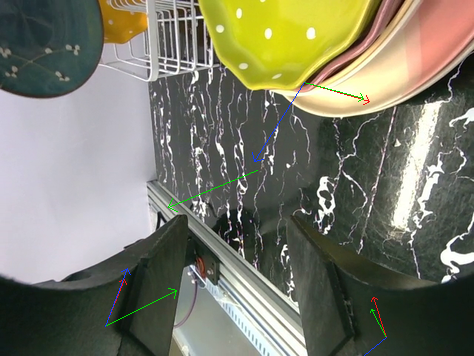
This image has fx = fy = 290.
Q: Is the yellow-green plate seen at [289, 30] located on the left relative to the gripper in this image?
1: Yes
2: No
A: 2: No
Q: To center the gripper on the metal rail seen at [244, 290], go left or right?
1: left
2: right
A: 2: right
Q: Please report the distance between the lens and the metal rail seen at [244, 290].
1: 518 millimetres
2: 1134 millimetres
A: 1: 518 millimetres
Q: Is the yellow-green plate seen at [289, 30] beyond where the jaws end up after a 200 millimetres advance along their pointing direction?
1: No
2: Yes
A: 1: No
